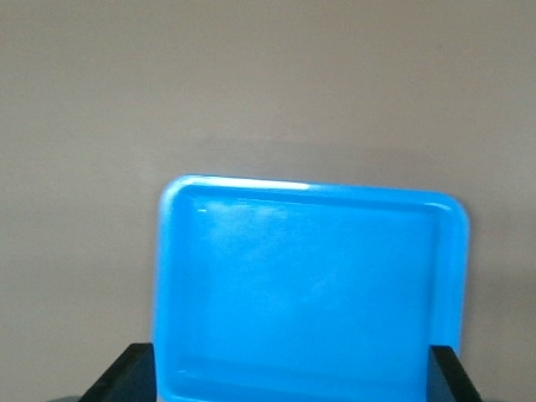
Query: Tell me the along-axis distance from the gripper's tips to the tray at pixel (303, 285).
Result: About 14.0 inches along the axis.
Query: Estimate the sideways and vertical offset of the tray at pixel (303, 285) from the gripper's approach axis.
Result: The gripper should go 0.3 inches left and 2.8 inches down.
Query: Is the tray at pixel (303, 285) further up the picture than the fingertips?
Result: Yes.
